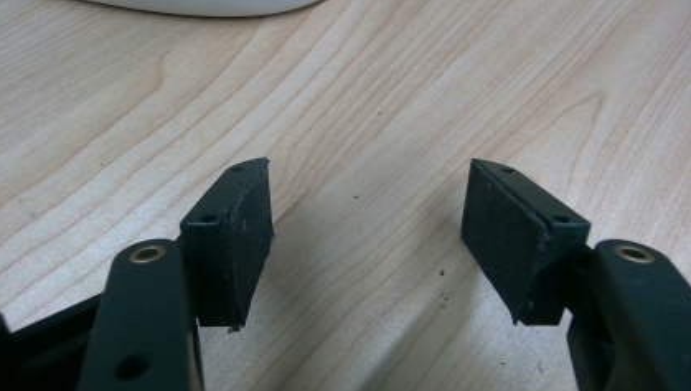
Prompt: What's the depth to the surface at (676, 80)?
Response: 5.3 inches

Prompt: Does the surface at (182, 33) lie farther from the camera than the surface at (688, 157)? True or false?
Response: True

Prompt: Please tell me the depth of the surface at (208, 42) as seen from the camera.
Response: 5.5 inches

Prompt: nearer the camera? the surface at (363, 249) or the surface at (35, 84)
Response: The surface at (363, 249)

